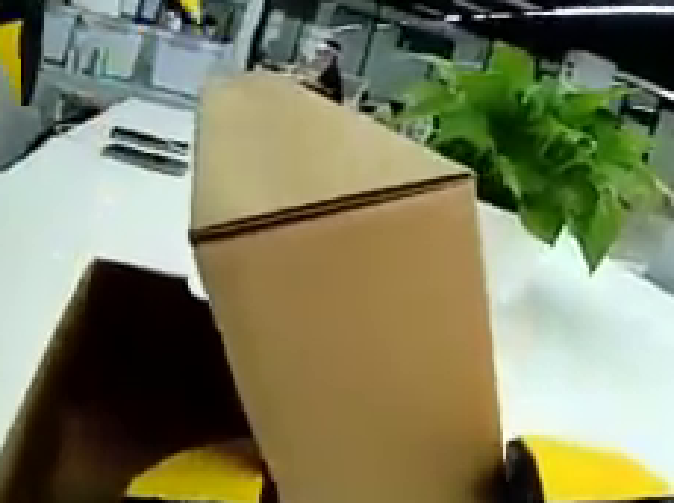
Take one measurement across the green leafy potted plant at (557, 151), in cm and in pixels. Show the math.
Actual span ≈ 32.6 cm
Opposite edges: (434, 63), (634, 207)
Span in pixels = √((634 - 434)² + (207 - 63)²) = 246 px
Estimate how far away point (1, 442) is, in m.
0.275
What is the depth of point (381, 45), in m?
5.026
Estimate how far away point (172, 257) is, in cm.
64.7
